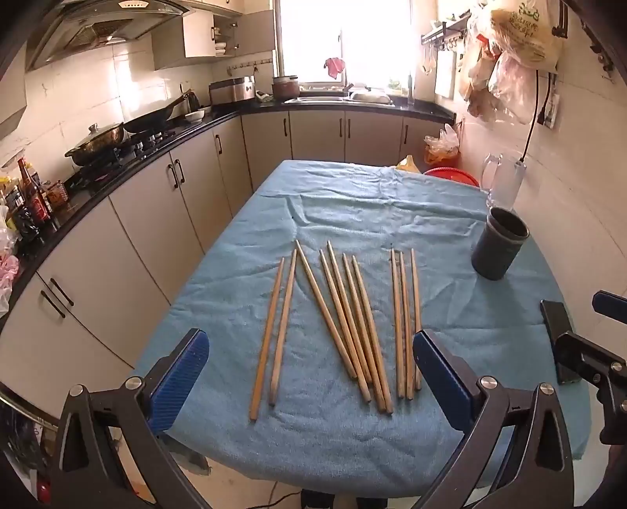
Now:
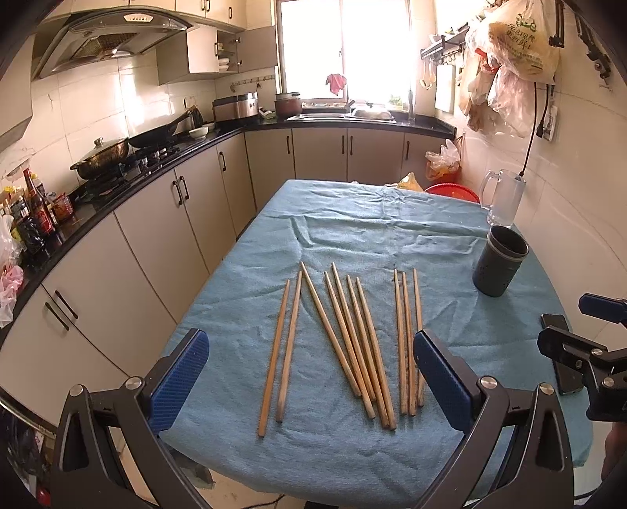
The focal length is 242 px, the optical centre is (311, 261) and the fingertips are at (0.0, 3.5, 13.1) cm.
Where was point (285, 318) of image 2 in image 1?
[279, 297]
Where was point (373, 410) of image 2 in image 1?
[369, 393]
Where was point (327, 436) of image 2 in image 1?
[321, 420]
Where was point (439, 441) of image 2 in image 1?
[436, 426]
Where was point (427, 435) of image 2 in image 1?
[424, 421]
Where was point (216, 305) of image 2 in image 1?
[209, 284]
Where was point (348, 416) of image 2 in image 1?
[343, 399]
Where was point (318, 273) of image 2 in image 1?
[313, 252]
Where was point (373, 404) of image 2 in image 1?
[369, 387]
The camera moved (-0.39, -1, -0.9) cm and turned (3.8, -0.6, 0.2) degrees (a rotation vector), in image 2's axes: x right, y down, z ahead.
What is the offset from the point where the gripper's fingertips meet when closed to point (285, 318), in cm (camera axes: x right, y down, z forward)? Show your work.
Match in image 1: (279, 297)
Lens distortion: small
With the camera's turn undone = (279, 297) rotated by (-3.8, 0.6, -0.2) degrees = (281, 314)
Disparity in x = 281 - 285 = -4 px, too small to triangulate
Depth by eye ≈ 32.8 cm
Right of the camera ≈ -3.6 cm
Down from the camera ≈ 8.0 cm
From the fingertips = (right, down, depth) - fingertips = (-3.6, 8.0, 32.8) - (0.0, 3.5, 13.1) = (-3.6, 4.5, 19.7) cm
Is that point where the fingertips would close? no
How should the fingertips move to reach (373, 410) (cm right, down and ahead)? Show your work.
Match in image 1: (369, 393)
Lens distortion: too large to triangulate
Depth by eye ≈ 21.8 cm
Right of the camera ≈ 6.7 cm
Down from the camera ≈ 16.2 cm
From the fingertips = (right, down, depth) - fingertips = (6.7, 16.2, 21.8) - (0.0, 3.5, 13.1) = (6.7, 12.7, 8.7) cm
Is that point where the fingertips would close? no
